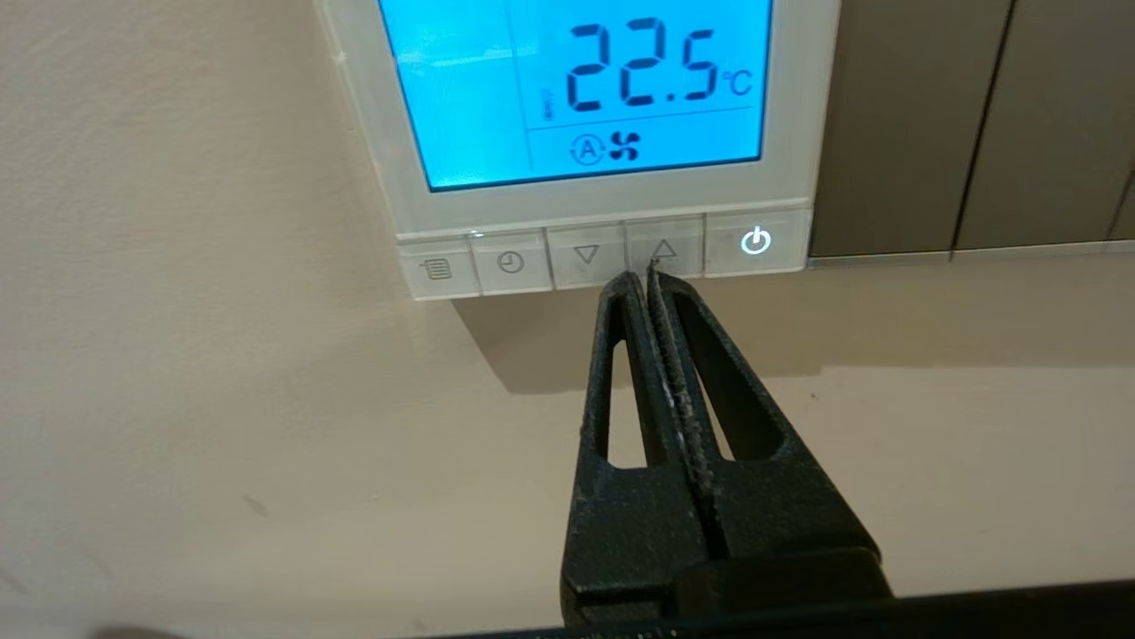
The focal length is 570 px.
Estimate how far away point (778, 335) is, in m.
0.155
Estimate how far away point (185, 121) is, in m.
0.130
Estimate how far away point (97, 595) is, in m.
0.260
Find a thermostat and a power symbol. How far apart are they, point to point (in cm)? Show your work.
Thermostat: at (592, 130), depth ≈ 10.9 cm
Power symbol: at (758, 240), depth ≈ 11.9 cm
Difference across the image ≈ 4.0 cm
Depth difference = 11.9 - 10.9 = 1.0 cm
Distance = sqrt(difference across the image^2 + depth difference^2) = sqrt(4.0^2 + 1.0^2) = 4.1 cm
